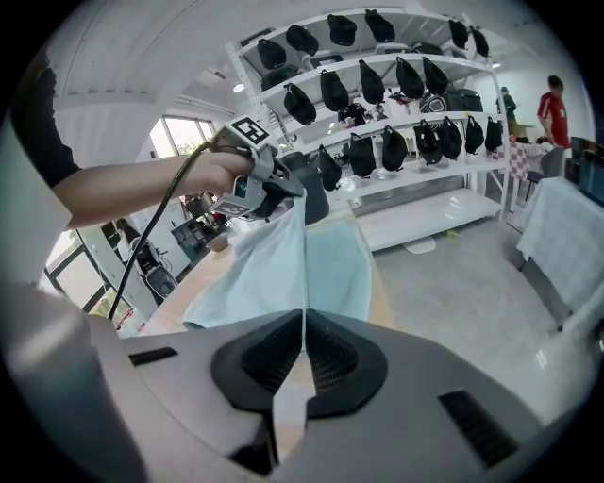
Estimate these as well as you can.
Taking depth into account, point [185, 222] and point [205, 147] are 379.9 centimeters apart.
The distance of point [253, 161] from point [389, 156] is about 83.3 centimeters.
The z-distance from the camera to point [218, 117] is 444.6 centimeters.
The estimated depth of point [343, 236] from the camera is 31.0 centimeters.
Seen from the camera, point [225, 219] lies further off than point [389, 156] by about 332.9 centimeters.
